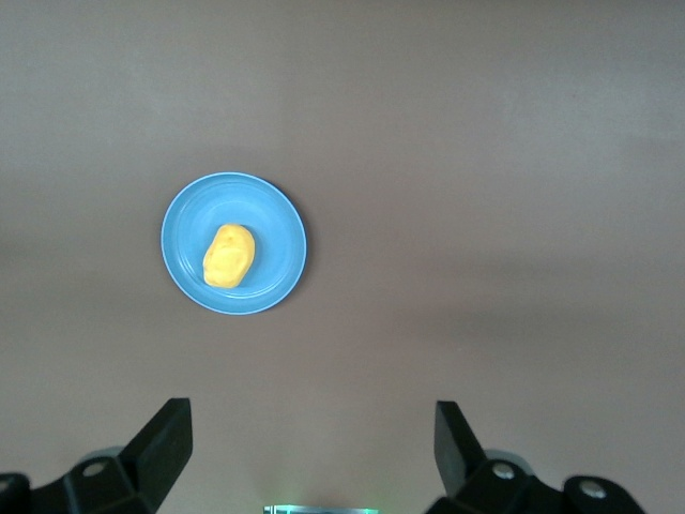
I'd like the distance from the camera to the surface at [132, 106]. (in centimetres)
54.9

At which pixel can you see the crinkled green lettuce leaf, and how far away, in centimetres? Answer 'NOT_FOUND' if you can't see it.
NOT_FOUND

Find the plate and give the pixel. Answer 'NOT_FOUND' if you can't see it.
[186, 230]

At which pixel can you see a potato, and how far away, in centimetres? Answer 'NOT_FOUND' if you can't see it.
[230, 256], 54.8 centimetres

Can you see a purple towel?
no

